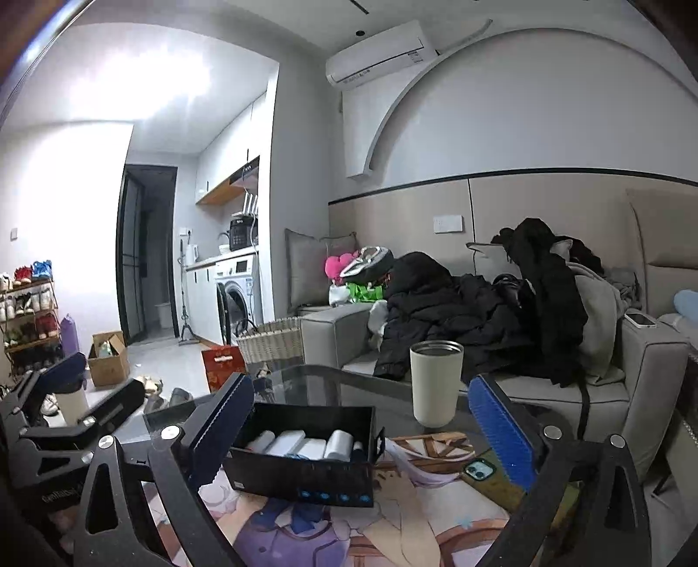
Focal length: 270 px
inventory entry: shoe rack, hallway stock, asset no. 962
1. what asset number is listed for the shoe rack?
the shoe rack is listed as asset no. 962.
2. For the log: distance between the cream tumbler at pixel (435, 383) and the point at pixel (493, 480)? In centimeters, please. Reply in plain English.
I get 17.3 centimetres.
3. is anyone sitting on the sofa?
no, there's nobody on it, just a pile of clothes and other stuff.
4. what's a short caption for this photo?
robot grippers in a cluttered living room
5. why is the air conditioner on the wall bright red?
it isn't red, the air conditioner is white.
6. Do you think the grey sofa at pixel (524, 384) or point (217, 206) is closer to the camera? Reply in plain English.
The grey sofa at pixel (524, 384) is nearer.
